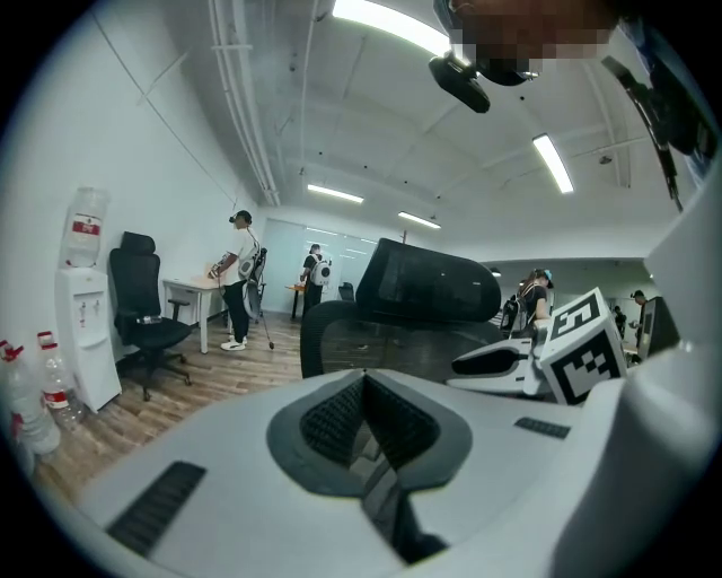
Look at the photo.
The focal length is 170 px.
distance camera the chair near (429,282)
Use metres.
0.347 metres
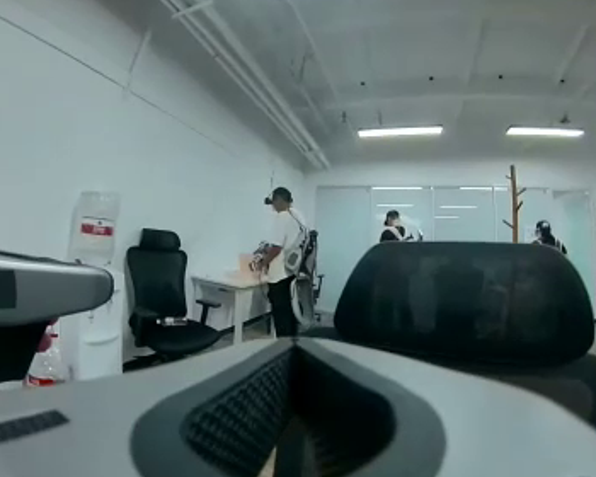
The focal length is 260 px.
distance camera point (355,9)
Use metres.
2.091 metres
